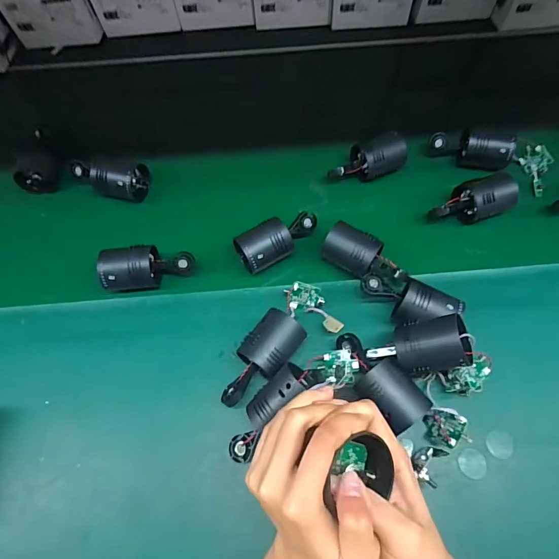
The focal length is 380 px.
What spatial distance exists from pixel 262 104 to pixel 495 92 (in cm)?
56.0

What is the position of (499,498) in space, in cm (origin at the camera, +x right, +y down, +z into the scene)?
(23.0, 22.9, 39.7)

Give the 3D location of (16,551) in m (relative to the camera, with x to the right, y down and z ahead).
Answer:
(-0.263, 0.272, 0.380)

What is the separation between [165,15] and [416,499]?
2.975 feet

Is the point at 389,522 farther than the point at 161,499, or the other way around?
the point at 161,499

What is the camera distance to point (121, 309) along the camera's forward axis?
19.31 inches

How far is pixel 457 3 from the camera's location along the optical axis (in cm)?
76.1

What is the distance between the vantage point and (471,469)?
404 mm

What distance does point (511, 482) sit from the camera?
0.404 metres

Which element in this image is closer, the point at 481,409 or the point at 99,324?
the point at 481,409

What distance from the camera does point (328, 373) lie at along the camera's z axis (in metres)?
0.443

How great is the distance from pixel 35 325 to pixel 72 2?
24.74 inches

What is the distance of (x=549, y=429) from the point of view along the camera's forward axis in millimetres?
426

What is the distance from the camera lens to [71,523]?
39.0cm

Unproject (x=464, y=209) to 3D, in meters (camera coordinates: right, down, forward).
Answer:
(0.264, -0.100, 0.542)

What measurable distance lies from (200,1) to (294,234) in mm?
556

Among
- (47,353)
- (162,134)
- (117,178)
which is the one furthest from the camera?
(162,134)

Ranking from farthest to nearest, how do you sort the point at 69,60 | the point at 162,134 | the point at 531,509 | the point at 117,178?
the point at 162,134
the point at 69,60
the point at 117,178
the point at 531,509

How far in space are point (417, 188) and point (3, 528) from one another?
0.687 meters

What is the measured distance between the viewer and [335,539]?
0.214 metres

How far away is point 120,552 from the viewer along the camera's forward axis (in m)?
0.397

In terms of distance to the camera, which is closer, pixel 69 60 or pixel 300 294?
pixel 300 294

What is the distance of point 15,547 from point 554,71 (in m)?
1.237
